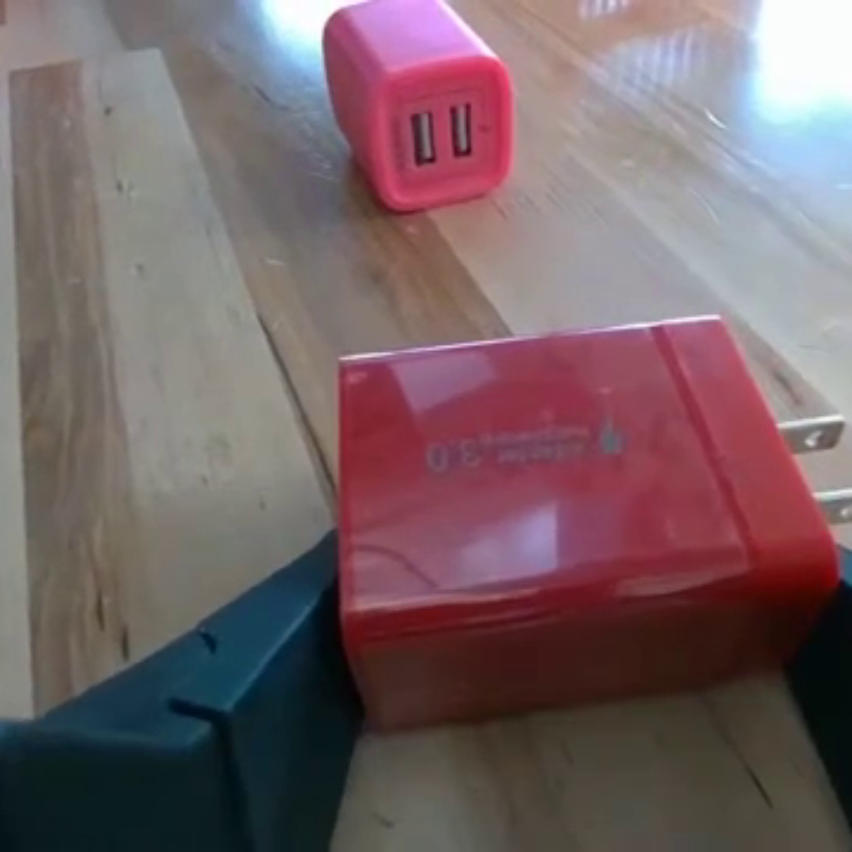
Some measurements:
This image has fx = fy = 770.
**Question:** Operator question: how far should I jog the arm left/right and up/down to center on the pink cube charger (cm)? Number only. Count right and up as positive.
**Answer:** -3.1, 6.7

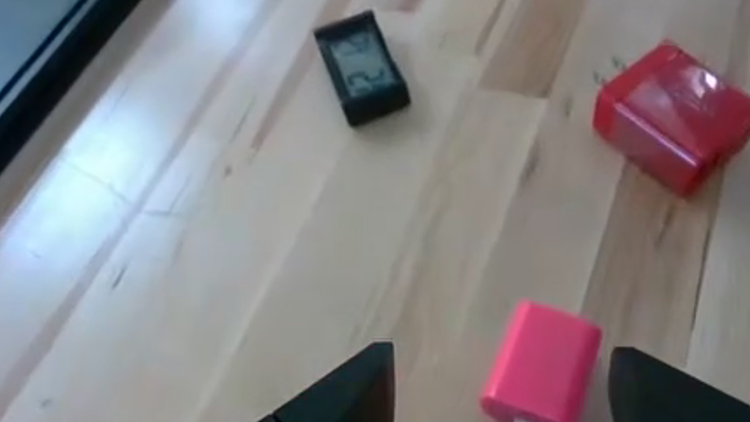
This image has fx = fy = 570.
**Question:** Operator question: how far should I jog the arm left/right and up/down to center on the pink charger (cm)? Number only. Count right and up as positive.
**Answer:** 1.8, -4.4

